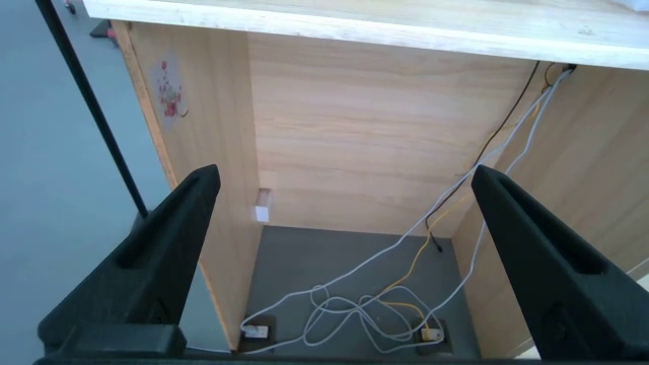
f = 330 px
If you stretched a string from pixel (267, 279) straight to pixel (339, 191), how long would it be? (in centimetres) 38.6 cm
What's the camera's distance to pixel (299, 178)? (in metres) 1.128 m
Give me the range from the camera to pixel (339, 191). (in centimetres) 116.7 cm
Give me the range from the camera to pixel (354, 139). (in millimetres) 1004 mm
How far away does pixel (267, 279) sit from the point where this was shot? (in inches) 45.8 in
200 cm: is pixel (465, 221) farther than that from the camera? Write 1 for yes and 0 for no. 0
